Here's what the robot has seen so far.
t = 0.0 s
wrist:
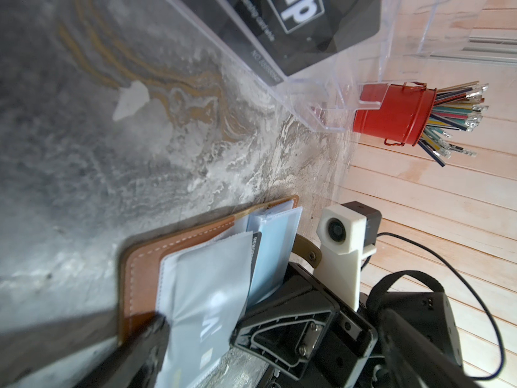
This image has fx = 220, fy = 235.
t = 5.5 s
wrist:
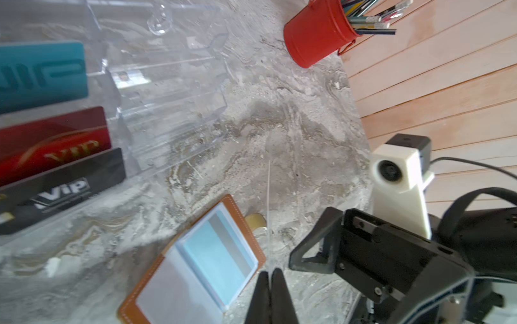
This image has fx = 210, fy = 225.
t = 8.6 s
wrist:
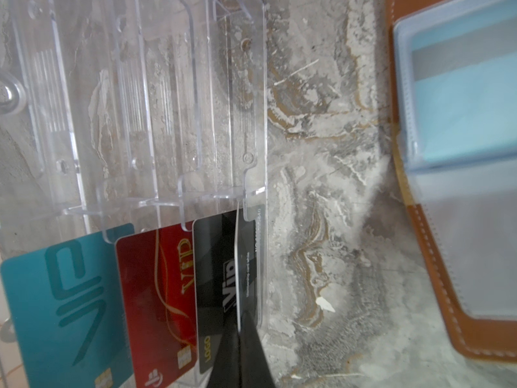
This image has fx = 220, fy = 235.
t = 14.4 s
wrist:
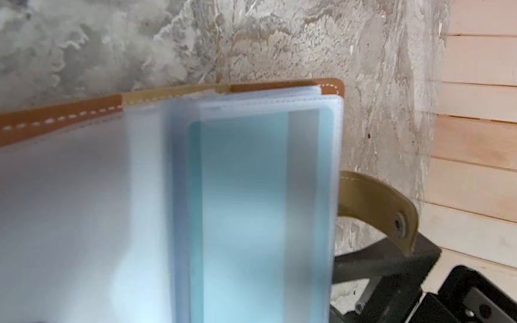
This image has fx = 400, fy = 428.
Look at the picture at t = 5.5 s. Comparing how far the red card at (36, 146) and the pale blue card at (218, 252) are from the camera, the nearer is the red card.
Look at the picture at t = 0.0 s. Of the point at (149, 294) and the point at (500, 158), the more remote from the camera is the point at (500, 158).
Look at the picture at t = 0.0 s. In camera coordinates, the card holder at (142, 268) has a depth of 3.3 inches.
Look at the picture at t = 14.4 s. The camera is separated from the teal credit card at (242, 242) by 5.4 inches.
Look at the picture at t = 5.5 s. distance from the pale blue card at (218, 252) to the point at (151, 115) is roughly 6.3 inches
